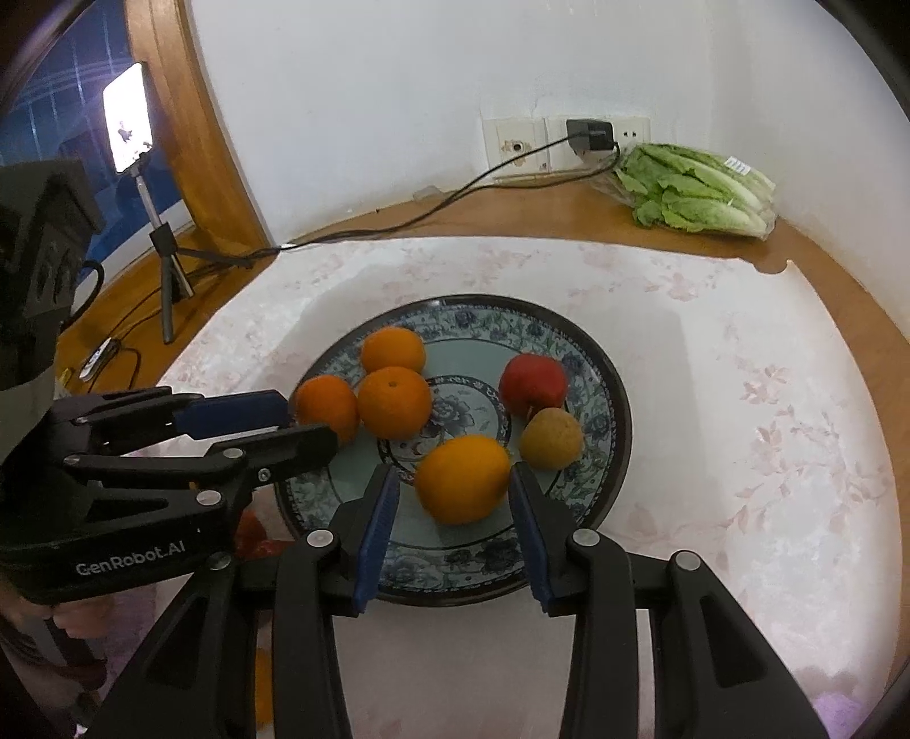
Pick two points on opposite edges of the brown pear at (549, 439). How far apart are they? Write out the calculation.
True size ~ 2.5 cm
Opposite edges: (529, 421), (575, 462)
Size in pixels = sqrt((575 - 529)**2 + (462 - 421)**2) = 62 px
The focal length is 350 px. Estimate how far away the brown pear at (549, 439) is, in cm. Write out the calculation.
Distance = focal length * true size / size in pixels = 350 * 2.5 / 62 = 14.1 cm
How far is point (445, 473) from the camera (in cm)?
11.3
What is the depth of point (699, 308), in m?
0.199
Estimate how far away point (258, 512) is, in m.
0.159
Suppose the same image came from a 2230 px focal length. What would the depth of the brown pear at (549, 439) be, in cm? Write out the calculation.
Distance = focal length * true size / size in pixels = 2230 * 2.5 / 62 = 89.9 cm
